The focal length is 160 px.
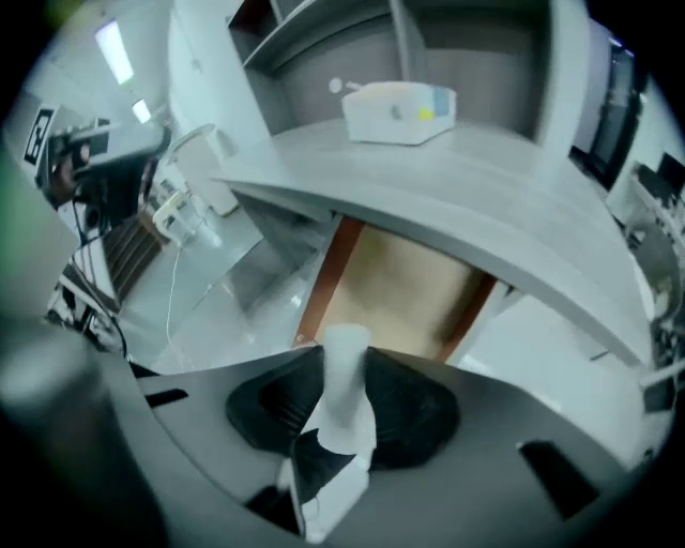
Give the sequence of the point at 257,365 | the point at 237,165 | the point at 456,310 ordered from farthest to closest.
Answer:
1. the point at 237,165
2. the point at 456,310
3. the point at 257,365

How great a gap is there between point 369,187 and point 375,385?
11.8 centimetres

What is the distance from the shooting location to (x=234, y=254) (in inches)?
30.29

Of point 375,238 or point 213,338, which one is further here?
point 213,338

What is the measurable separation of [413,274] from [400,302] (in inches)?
1.56

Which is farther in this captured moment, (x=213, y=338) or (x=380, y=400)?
(x=213, y=338)

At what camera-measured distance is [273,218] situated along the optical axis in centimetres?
73.0

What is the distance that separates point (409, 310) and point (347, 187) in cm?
16.4

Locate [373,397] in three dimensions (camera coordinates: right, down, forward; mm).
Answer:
(18, 80, 87)

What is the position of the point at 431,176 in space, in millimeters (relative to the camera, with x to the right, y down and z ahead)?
(51, -57, 80)

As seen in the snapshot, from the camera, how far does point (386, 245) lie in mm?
204

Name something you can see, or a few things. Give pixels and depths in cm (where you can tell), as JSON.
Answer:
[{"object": "open drawer", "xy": [412, 284], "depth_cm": 18.9}, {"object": "tissue pack", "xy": [398, 112]}, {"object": "overhanging tabletop", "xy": [460, 187], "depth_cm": 6.9}]

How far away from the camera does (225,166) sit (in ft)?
1.316

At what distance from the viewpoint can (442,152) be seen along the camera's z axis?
98mm

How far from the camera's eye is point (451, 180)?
0.244 feet

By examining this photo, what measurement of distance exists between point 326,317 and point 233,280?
728 millimetres

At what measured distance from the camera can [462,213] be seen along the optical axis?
59mm

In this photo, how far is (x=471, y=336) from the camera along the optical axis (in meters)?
0.111
